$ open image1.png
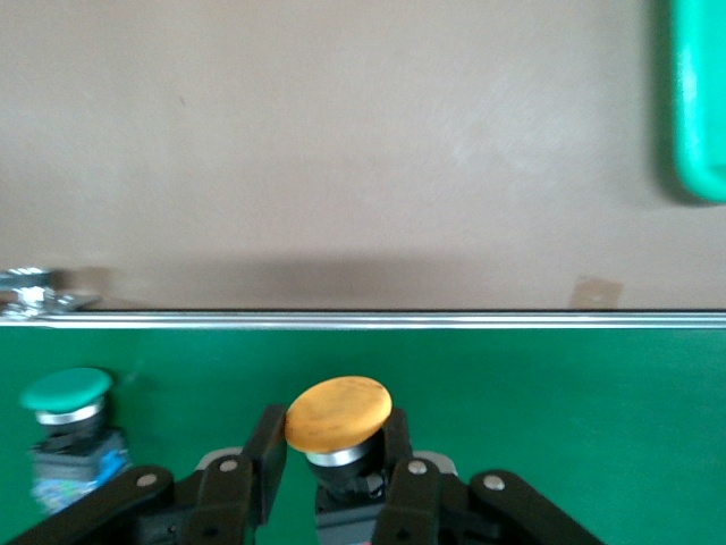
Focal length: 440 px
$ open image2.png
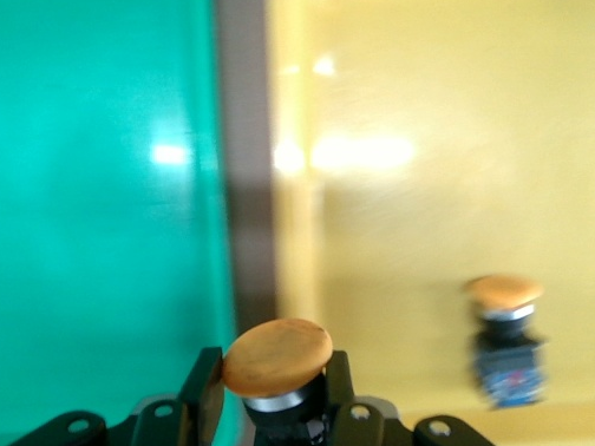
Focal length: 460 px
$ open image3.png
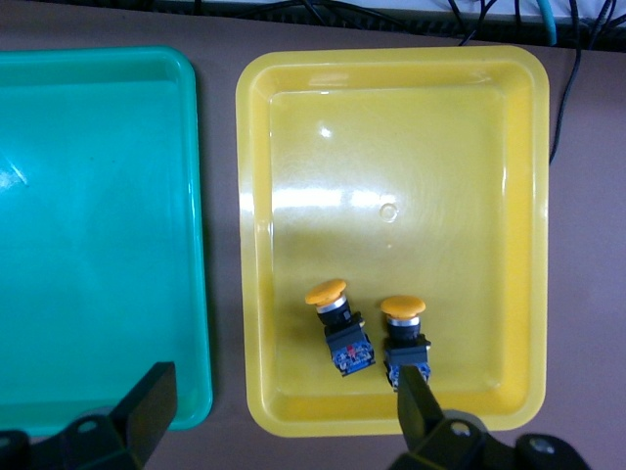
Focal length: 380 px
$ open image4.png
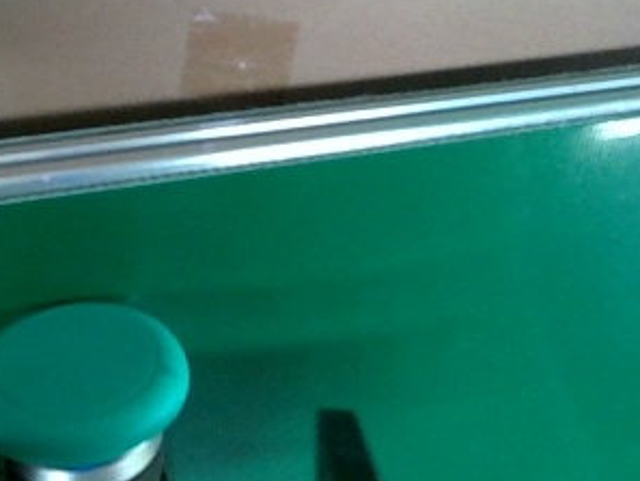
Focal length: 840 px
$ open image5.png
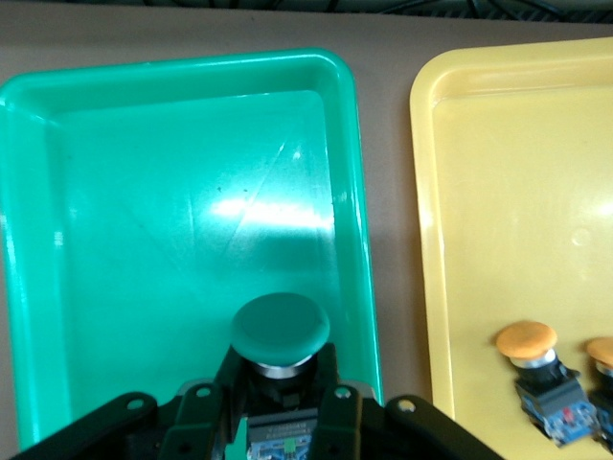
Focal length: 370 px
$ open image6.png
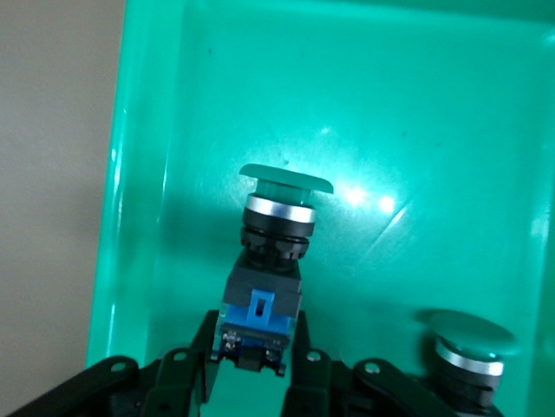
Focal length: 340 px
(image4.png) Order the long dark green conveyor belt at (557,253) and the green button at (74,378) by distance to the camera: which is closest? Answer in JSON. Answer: {"answer": "green button"}
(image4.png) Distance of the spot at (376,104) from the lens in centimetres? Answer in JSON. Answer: {"answer_cm": 17.5}
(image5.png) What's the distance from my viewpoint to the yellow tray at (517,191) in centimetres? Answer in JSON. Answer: {"answer_cm": 27.9}
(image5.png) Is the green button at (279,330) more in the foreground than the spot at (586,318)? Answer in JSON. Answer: {"answer": true}
